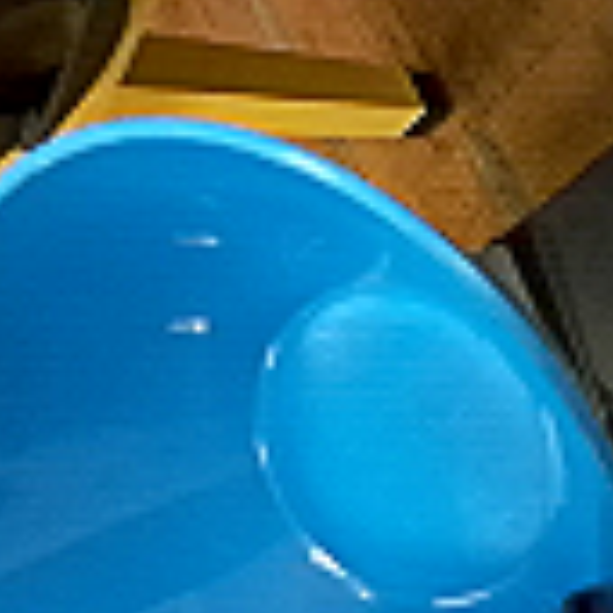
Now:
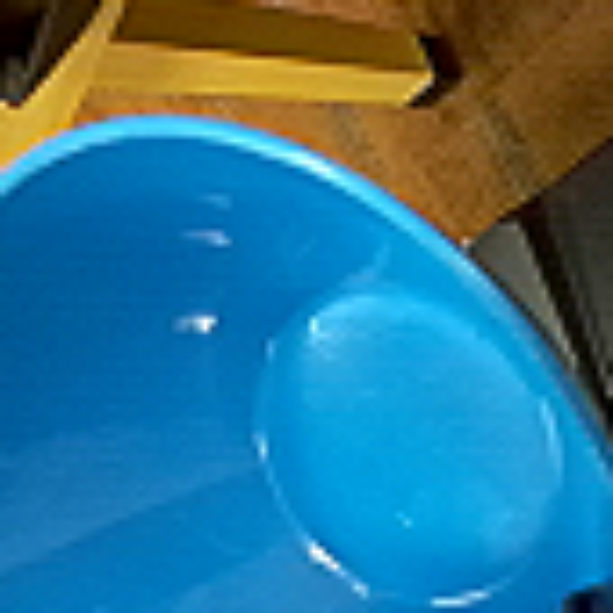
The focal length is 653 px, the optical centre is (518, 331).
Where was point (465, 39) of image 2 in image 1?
[452, 73]
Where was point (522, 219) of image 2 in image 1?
[511, 241]
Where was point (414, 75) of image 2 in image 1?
[407, 111]
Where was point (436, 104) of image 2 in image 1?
[428, 134]
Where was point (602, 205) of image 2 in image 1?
[584, 229]
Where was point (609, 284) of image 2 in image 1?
[593, 304]
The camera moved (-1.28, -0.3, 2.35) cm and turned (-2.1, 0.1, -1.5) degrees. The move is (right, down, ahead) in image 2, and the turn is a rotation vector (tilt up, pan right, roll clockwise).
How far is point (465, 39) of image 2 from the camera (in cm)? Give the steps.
Match in image 1: (452, 73)
Lens distortion: small
Without the rotation = (452, 73) rotated by (2.1, -0.1, 1.5) degrees = (457, 43)
Disparity in x = 457 - 465 = -8 px, too small to triangulate
Depth by eye ≈ 98.2 cm
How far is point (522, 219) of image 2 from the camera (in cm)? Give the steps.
Match in image 1: (511, 241)
Lens distortion: small
Without the rotation = (511, 241) rotated by (2.1, -0.1, 1.5) degrees = (513, 216)
Disparity in x = 513 - 522 = -9 px, too small to triangulate
Depth by eye ≈ 67.7 cm
